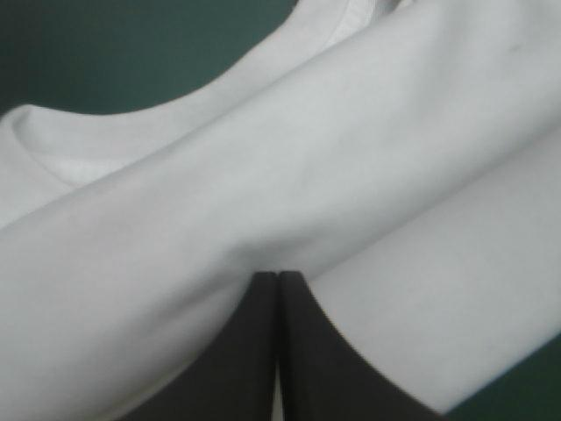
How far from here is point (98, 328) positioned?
0.121 m

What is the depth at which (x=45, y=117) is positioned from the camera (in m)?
0.148

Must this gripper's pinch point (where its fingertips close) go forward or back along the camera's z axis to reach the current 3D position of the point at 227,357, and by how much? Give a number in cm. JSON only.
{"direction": "back", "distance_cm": 4.4}

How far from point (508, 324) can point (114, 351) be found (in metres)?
0.130

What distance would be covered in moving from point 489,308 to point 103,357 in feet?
0.413

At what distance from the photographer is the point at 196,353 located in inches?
5.23

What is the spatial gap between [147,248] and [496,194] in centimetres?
12.1

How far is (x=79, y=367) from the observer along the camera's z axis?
0.392 ft

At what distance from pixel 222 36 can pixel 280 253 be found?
82 mm

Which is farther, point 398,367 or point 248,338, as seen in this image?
point 398,367

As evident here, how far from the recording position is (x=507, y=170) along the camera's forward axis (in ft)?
0.520

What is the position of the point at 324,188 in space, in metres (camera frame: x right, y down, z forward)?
(0.015, 0.000, 0.133)

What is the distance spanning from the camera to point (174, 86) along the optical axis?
0.155 metres

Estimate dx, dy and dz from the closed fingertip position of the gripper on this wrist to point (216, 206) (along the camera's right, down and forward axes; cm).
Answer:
(-2.0, -2.6, 1.0)

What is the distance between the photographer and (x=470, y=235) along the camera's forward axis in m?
0.155

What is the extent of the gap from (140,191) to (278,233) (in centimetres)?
4.4

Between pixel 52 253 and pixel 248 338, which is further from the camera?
pixel 52 253

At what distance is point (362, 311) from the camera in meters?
0.147

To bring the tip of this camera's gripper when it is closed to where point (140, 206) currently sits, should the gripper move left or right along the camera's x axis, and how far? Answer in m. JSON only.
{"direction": "left", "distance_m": 0.042}

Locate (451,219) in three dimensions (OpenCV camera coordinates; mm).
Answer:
(62, 11, 155)

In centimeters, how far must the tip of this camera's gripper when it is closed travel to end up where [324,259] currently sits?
2.4

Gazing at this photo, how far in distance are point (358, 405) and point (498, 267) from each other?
115mm

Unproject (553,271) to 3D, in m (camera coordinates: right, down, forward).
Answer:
(0.099, 0.029, 0.156)

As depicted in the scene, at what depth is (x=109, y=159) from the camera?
0.482 ft

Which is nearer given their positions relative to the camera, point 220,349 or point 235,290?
point 220,349
